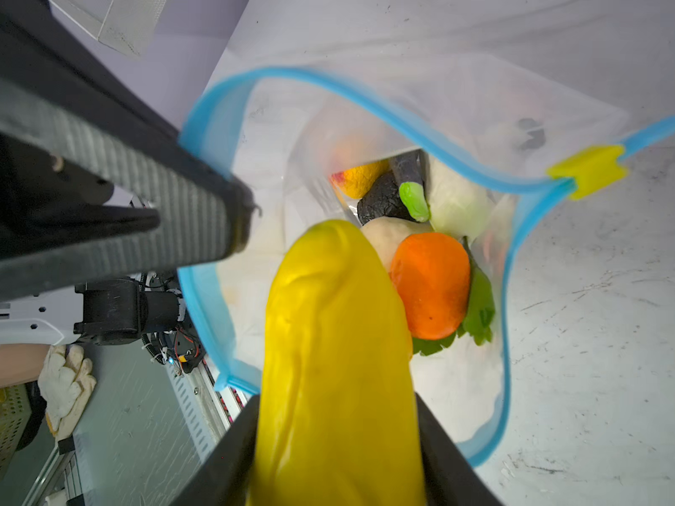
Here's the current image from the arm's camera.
The yellow slider at (587, 172) — depth? Use a full sentence.
The camera's distance to the yellow slider at (587, 172) comes out to 75 millimetres.
How far away does the surface at (84, 445) sit from the point where this was shot? Use a full sentence.
Relative to the camera, the surface at (84, 445) sits at a depth of 611 millimetres.
how far away is the surface at (438, 319) from the camera in this shot
Use a full sentence.
The camera's distance to the surface at (438, 319) comes out to 165 millimetres.
Which is nearer in depth, the surface at (609, 359) or the surface at (169, 394)? Use a full sentence.
For the surface at (609, 359) versus the surface at (169, 394), closer to the camera is the surface at (609, 359).
For this image, determine the depth of the surface at (613, 283). Use a full sentence.
The camera sees the surface at (613, 283) at a depth of 219 millimetres.
